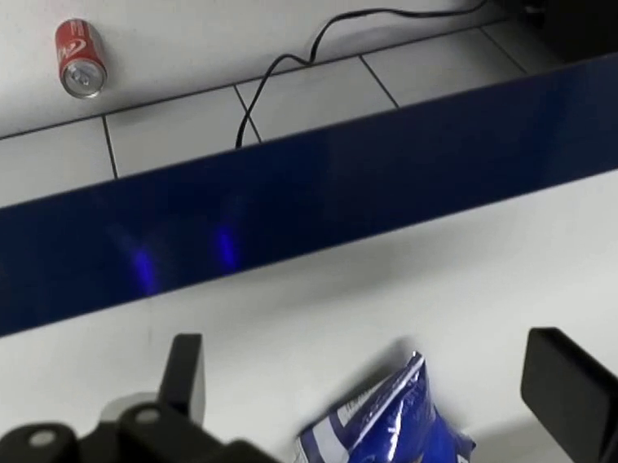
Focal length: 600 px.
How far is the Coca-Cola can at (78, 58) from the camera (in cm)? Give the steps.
Physical size: about 5.6 cm
Endpoints: (57, 61), (103, 55)
Size in pixels = sqrt((103 - 57)^2 + (61 - 55)^2) = 46 px
Depth = focal length * physical size / size in pixels = 600 * 5.6 / 46 = 73.0 cm
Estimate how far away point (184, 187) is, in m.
0.244
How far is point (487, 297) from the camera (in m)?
0.316
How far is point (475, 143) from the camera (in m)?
0.261
